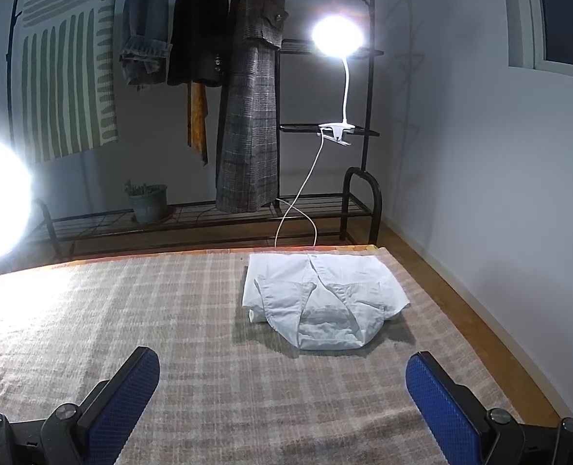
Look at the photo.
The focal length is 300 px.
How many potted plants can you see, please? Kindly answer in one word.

One

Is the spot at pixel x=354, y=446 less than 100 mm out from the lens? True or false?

False

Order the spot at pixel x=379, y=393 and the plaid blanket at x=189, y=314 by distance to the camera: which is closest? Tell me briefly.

Closer: the spot at pixel x=379, y=393

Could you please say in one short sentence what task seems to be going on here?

A white garment seems to be being folded.

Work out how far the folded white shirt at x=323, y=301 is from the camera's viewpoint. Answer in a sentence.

Its depth is about 449 mm.

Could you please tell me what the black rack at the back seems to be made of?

The black rack seems to be made of metal.

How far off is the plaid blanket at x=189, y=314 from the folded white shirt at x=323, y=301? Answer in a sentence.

I get 209 mm.

